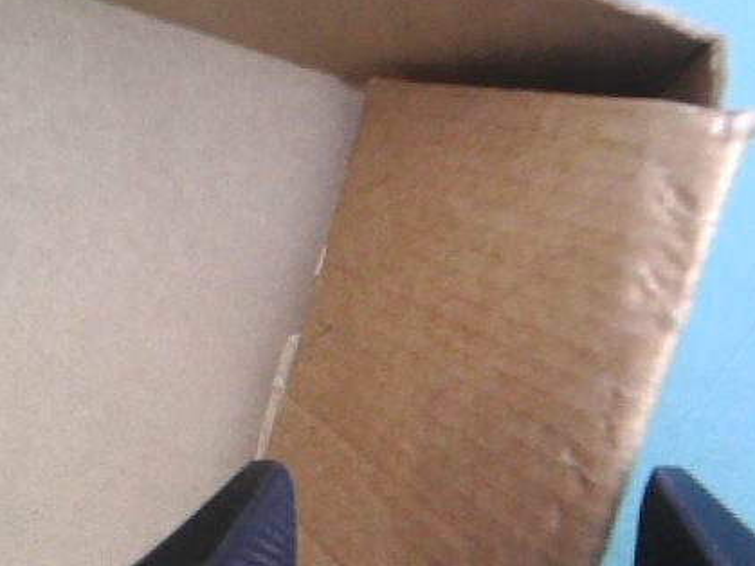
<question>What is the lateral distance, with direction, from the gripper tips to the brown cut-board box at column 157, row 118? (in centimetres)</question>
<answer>7 centimetres left</answer>
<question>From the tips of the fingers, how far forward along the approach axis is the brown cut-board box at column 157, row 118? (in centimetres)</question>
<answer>about 11 centimetres</answer>
